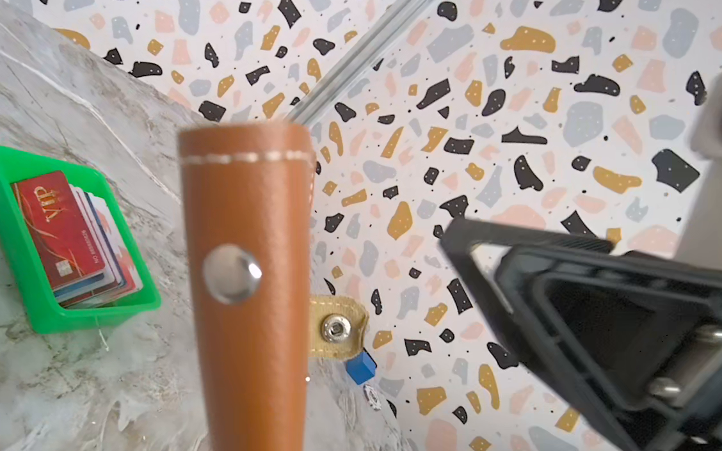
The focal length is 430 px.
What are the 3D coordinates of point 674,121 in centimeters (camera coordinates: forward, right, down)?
(72.0, 40.2, -11.8)

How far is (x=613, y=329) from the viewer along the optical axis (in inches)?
7.11

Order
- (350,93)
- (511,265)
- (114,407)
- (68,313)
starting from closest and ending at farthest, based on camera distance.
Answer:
(511,265) → (68,313) → (114,407) → (350,93)

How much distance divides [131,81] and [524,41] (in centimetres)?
60.3

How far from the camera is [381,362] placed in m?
0.782

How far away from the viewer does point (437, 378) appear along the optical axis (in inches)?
29.59

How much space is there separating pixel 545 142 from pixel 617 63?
0.123 metres

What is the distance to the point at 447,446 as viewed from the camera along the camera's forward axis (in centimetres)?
72.6

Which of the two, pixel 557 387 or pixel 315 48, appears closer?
pixel 557 387

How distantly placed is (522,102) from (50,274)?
2.379 feet

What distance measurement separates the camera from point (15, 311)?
0.788ft

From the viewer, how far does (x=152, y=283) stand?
1.033 feet

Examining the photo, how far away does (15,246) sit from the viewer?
0.245 meters

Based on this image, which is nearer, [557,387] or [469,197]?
[557,387]

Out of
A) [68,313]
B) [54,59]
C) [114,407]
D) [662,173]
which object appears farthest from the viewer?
[662,173]

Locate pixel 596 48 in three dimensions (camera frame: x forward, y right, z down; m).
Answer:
(0.765, 0.321, -0.227)

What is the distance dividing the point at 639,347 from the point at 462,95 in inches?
27.26

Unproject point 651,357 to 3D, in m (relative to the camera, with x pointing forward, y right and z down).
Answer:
(0.174, 0.099, 0.046)

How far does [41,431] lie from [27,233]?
119 millimetres

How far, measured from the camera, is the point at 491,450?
0.709 m

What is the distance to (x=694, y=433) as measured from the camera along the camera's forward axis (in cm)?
17.2

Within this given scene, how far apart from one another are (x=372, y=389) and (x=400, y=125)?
0.447 m

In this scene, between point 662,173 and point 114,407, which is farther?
point 662,173
